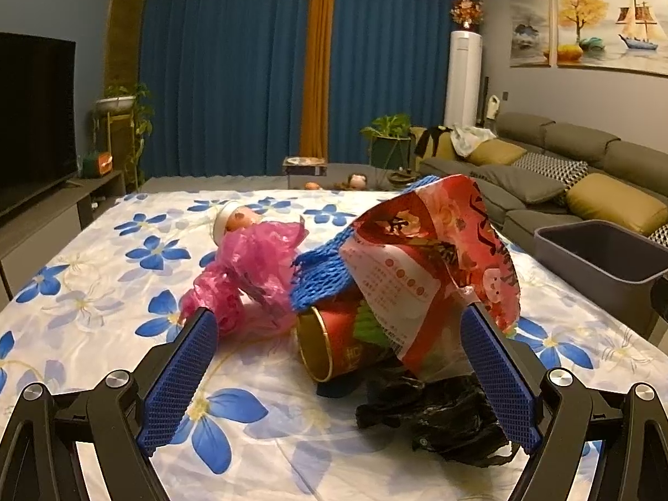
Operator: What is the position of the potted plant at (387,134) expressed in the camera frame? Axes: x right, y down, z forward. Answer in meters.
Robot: (0.232, -0.413, 1.560)
